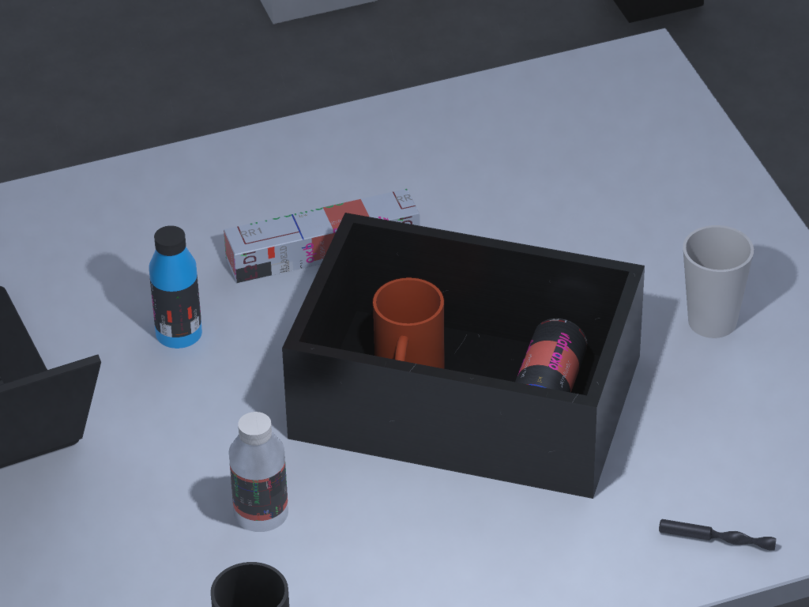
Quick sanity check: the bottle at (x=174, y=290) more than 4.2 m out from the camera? Nope.
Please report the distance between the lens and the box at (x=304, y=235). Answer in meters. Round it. Approximately 2.8 m.
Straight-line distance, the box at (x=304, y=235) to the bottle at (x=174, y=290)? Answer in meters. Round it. Approximately 0.2 m.
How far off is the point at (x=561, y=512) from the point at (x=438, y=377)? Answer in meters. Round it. Approximately 0.2 m.
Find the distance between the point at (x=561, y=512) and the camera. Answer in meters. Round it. Approximately 2.6 m.
